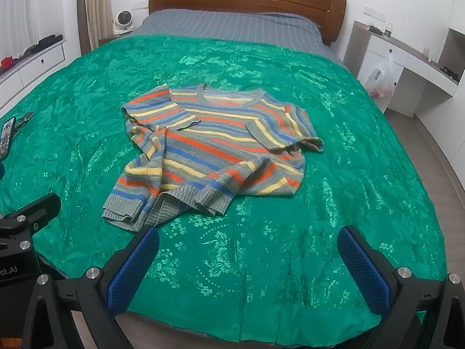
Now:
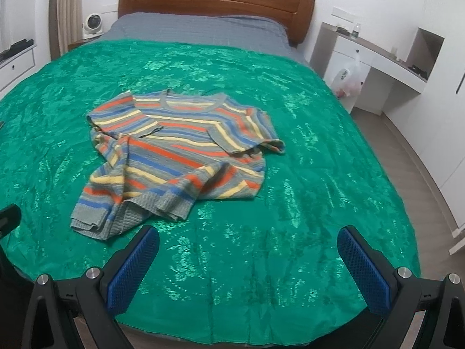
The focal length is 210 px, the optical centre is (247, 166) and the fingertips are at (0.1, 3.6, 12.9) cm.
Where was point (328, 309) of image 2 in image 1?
[358, 312]
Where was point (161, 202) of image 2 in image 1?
[200, 196]
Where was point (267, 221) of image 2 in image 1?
[306, 220]
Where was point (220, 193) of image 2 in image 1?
[259, 190]
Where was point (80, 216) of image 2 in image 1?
[113, 207]
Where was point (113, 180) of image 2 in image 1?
[151, 171]
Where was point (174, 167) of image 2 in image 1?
[213, 161]
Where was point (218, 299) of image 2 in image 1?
[251, 296]
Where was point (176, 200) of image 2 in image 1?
[215, 194]
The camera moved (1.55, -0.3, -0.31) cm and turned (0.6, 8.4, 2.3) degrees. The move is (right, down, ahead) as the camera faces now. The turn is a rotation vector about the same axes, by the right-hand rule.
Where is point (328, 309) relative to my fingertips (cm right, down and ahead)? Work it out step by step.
Match in image 1: (358, 312)
Lens distortion: too large to triangulate
Estimated depth ≈ 23.2 cm
Right of the camera ≈ 11.6 cm
Down from the camera ≈ 20.4 cm
From the fingertips = (right, down, depth) − fingertips = (11.6, 20.4, 23.2) − (0.1, 3.6, 12.9) = (11.5, 16.8, 10.3) cm
Between the fingers? no
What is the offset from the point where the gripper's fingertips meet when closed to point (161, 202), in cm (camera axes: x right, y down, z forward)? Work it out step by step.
Match in image 1: (200, 196)
Lens distortion: small
With the camera's turn undone = (200, 196) rotated by (-0.6, -8.4, -2.3) degrees = (168, 202)
Shift in x = 168 − 161 = 7 px, too small to triangulate
Estimated depth ≈ 25.8 cm
Right of the camera ≈ -11.3 cm
Down from the camera ≈ 4.8 cm
From the fingertips = (right, down, depth) − fingertips = (-11.3, 4.8, 25.8) − (0.1, 3.6, 12.9) = (-11.4, 1.2, 12.9) cm
Between the fingers? no
